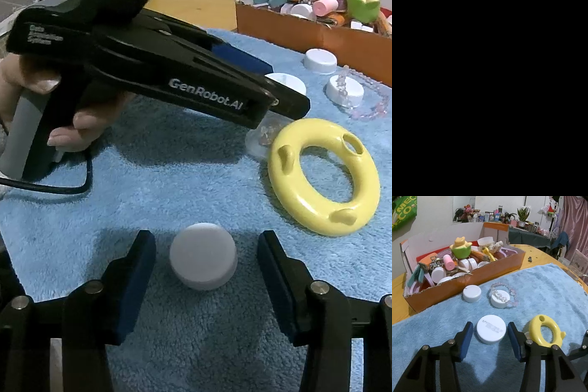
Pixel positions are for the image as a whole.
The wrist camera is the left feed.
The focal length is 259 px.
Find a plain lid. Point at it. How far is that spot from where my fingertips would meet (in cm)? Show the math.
Where the fingertips would meet: pixel (206, 242), depth ≈ 12.9 cm
Plain lid: pixel (203, 260), depth ≈ 10.7 cm
Ahead = object depth − fingertip depth = 10.7 − 12.9 = -2.2 cm
Right of the fingertips ≈ -0.2 cm
Down from the fingertips ≈ 0.2 cm
Straight-line distance = √(ahead² + right² + down²) = √((-2.2)² + (-0.2)² + 0.2²) = 2.2 cm
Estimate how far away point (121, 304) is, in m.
0.07
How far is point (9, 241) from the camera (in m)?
0.14
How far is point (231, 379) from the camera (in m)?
0.08
